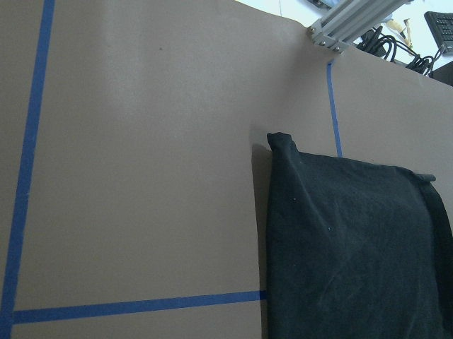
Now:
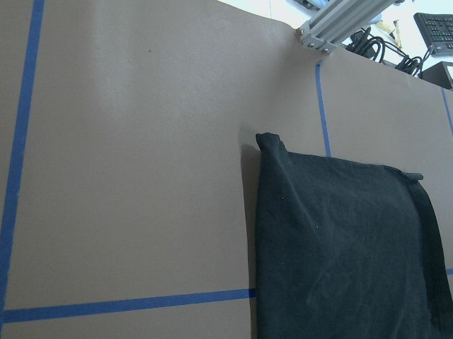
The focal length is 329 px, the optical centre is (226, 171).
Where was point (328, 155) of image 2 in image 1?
[339, 155]
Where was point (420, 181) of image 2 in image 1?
[432, 182]
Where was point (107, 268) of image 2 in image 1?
[117, 268]
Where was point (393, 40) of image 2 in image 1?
[403, 39]
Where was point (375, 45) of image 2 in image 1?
[386, 44]
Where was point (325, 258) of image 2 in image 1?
[336, 261]
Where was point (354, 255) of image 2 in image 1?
[366, 257]
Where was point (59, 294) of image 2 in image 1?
[69, 295]
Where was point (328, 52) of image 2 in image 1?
[340, 51]
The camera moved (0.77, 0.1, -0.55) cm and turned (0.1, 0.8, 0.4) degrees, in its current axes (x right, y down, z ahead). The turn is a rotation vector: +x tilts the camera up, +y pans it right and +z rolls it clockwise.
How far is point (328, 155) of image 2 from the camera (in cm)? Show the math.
In image 1: (339, 155)
Lens distortion: small
Corrected for the turn = (339, 155) rotated by (-0.1, -0.8, -0.4) degrees = (334, 155)
Shift in x = 334 − 328 = 6 px, too small to triangulate
Estimated depth ≈ 50.2 cm
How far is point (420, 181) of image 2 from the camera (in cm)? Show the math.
In image 1: (432, 182)
Lens distortion: small
Corrected for the turn = (432, 182) rotated by (-0.1, -0.8, -0.4) degrees = (426, 181)
Shift in x = 426 − 420 = 6 px, too small to triangulate
Estimated depth ≈ 60.5 cm
